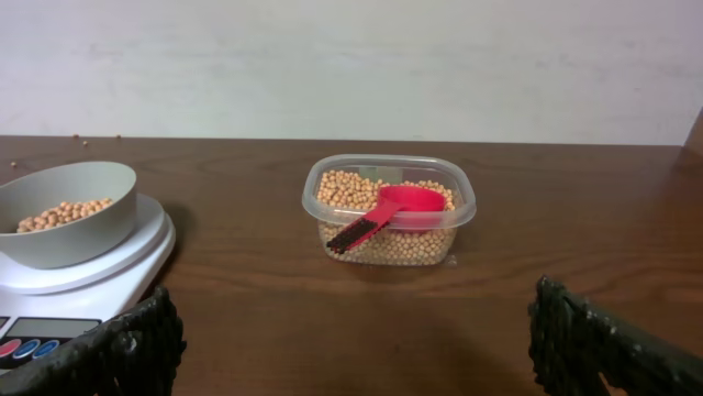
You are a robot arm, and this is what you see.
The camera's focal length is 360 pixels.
Robot, how far forward along the tool axis is the scale at <57, 301> from your fingertips?
A) 2 inches
B) 6 inches
C) 4 inches
D) 3 inches
B
I'm aiming for the scale at <57, 301>: left or right from here?
A) left
B) right
A
Does the red scoop at <423, 198> lie left or right of the jaws?
A) right
B) left
A
